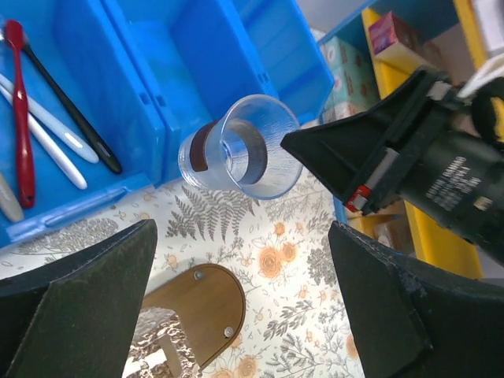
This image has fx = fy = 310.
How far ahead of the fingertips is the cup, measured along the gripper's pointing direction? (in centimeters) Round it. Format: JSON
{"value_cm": 13}

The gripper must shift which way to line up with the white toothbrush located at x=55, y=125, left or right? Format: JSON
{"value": "left"}

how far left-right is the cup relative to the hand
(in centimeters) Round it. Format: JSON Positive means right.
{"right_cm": -1}

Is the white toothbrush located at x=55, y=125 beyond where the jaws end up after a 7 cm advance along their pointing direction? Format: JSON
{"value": true}

